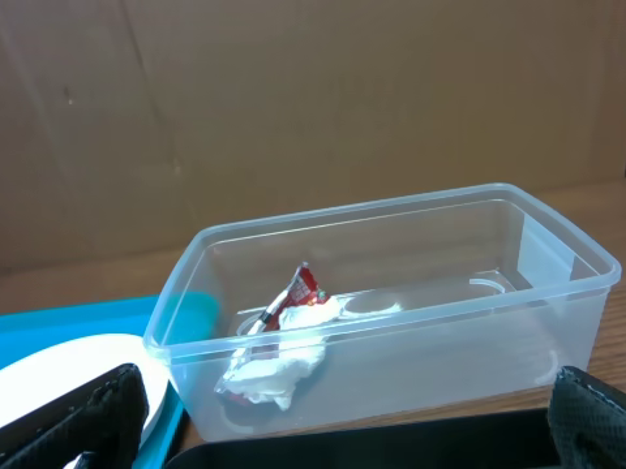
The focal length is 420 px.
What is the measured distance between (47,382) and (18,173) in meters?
0.334

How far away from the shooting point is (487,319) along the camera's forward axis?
260 millimetres

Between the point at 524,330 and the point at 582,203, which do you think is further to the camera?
the point at 582,203

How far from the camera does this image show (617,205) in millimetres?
534

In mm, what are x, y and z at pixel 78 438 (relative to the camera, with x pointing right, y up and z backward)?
(-40, -35, -76)

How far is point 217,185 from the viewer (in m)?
0.605

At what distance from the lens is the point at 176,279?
0.335 metres

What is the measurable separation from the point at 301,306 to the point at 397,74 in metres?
0.341

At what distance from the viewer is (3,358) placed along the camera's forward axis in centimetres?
45.0

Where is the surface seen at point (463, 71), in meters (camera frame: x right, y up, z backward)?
(0.200, 0.217, -0.545)

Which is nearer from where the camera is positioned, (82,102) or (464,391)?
(464,391)

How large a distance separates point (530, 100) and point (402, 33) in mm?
205

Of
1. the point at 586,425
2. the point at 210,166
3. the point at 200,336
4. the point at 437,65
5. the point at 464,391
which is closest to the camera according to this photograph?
the point at 586,425

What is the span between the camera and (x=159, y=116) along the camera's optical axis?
0.562 meters

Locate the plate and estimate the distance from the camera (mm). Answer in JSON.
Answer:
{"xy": [38, 371], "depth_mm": 392}

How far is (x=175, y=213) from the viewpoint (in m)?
0.622

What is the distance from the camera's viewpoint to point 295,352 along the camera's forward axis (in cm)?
26.6

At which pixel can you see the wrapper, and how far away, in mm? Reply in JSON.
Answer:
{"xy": [291, 300], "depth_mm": 379}

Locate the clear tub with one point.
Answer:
(480, 325)

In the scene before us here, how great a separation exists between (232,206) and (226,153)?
0.078m
